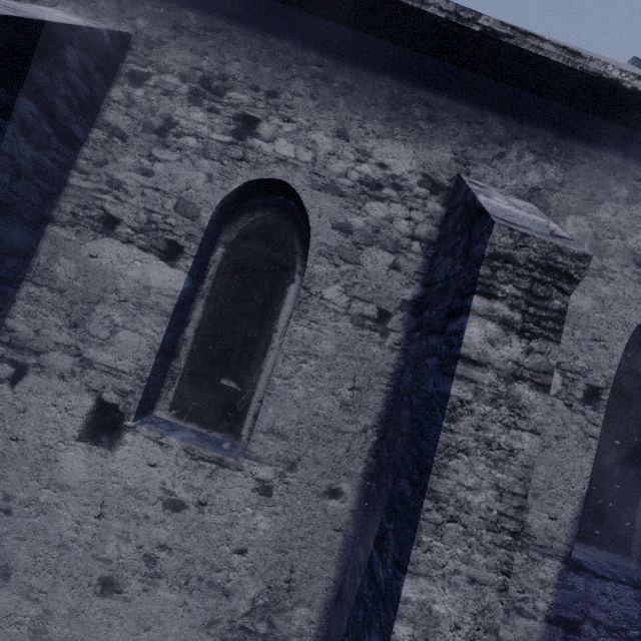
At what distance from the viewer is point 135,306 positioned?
3.03 meters

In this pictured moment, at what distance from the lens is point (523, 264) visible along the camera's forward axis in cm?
211

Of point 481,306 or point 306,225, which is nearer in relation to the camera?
point 481,306

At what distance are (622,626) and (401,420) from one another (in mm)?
2918

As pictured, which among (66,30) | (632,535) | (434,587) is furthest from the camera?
(632,535)

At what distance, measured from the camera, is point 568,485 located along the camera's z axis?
10.1 feet

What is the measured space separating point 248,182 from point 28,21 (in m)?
1.86

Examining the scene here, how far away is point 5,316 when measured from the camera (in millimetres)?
2955

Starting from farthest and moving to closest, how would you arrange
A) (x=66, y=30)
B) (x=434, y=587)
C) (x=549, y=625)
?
(x=549, y=625) → (x=66, y=30) → (x=434, y=587)

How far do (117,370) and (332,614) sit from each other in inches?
115

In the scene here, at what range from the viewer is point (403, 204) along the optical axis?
325 centimetres

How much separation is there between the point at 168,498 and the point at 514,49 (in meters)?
5.21

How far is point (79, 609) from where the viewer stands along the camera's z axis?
2.77 meters

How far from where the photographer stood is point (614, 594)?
2.99 metres

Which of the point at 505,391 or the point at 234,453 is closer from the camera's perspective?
the point at 505,391

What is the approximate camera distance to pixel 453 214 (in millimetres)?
2992

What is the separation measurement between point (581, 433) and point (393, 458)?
2012mm

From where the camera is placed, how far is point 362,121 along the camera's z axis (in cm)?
332

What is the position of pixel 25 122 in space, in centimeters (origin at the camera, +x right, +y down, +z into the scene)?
(-238, -159, 258)

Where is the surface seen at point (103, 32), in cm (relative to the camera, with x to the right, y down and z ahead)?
(-201, -266, 296)

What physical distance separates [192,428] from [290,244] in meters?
2.21

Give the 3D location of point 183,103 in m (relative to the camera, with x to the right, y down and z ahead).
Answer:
(-1.38, -2.19, 3.24)
